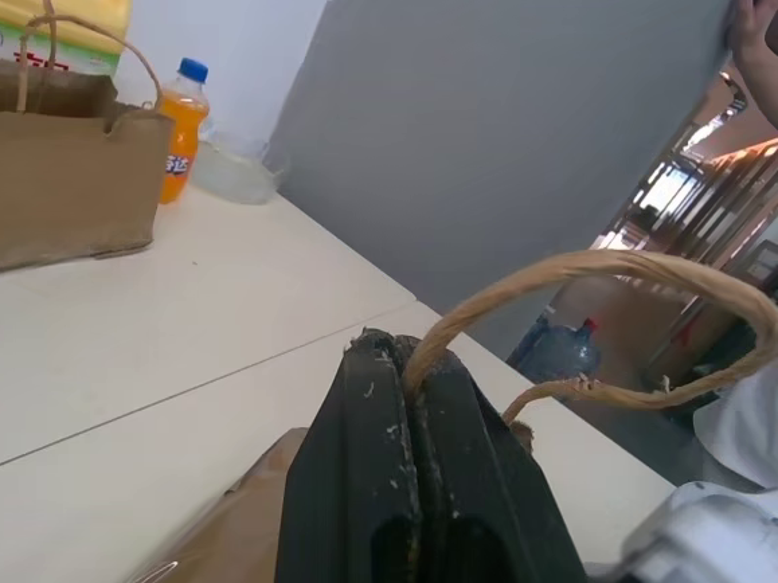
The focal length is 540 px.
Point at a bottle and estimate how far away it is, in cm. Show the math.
Location: (184, 105)
Edges: (184, 184), (186, 58)
Size in pixels = sqrt((186 - 184)**2 + (184 - 58)**2) = 126 px
Physical size ~ 13.3 cm
Depth = focal length * physical size / size in pixels = 540 * 13.3 / 126 = 57.0 cm
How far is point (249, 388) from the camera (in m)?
0.407
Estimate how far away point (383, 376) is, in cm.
7.5
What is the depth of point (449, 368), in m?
0.076
